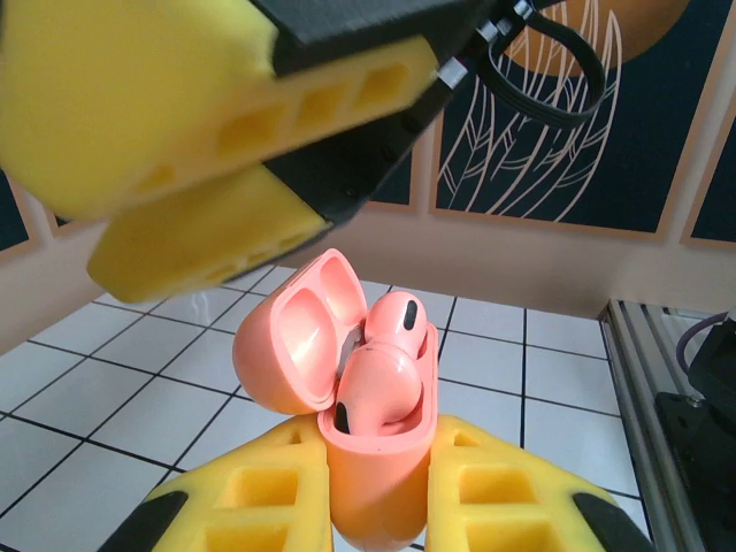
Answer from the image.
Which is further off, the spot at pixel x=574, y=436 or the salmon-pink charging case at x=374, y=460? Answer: The spot at pixel x=574, y=436 lies farther out.
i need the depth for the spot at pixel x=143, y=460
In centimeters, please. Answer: Its depth is about 41.5 cm.
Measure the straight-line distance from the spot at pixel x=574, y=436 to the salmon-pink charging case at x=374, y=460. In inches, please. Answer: Roughly 17.5 in.
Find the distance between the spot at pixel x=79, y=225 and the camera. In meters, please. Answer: Its depth is about 0.639 m.
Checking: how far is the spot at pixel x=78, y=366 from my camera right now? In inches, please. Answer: 20.7 in or so.
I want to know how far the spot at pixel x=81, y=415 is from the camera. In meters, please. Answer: The spot at pixel x=81, y=415 sits about 0.460 m away.
